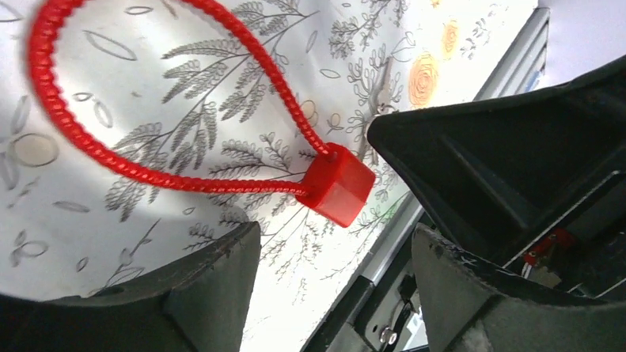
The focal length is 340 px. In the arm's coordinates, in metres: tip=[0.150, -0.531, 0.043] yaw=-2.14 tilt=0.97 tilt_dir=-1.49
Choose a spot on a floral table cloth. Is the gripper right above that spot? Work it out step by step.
Floral table cloth: pixel (171, 95)
Going straight down, the gripper lands at: (288, 211)
Error right in the image ≈ -0.049 m
Error up in the image ≈ 0.059 m
Image right, in the arm's axes = (cos(yaw), sin(yaw)) = (cos(-2.14), sin(-2.14)) = (-0.539, -0.842)
Image up, in the arm's axes = (-sin(yaw), cos(yaw)) = (0.842, -0.539)
Move = error right × image right + error up × image up = -0.049 × (-0.539, -0.842) + 0.059 × (0.842, -0.539) = (0.076, 0.009) m
Goal = tip + move = (0.150, -0.531) + (0.076, 0.009) = (0.226, -0.522) m
Distance to move = √(0.076² + 0.009²) = 0.077 m
Lined up (within 0.02 m)? 0.077 ≥ 0.02, so no
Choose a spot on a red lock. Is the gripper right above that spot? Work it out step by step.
Red lock: pixel (339, 179)
Going straight down, the gripper lands at: (288, 211)
Error right in the image ≈ 0.015 m
Error up in the image ≈ 0.018 m
Image right, in the arm's axes = (cos(yaw), sin(yaw)) = (cos(-2.14), sin(-2.14)) = (-0.539, -0.842)
Image up, in the arm's axes = (-sin(yaw), cos(yaw)) = (0.842, -0.539)
Move = error right × image right + error up × image up = 0.015 × (-0.539, -0.842) + 0.018 × (0.842, -0.539) = (0.007, -0.022) m
Goal = tip + move = (0.150, -0.531) + (0.007, -0.022) = (0.157, -0.553) m
Distance to move = √(0.007² + (-0.022)²) = 0.023 m
Lined up (within 0.02 m)? 0.023 ≥ 0.02, so no
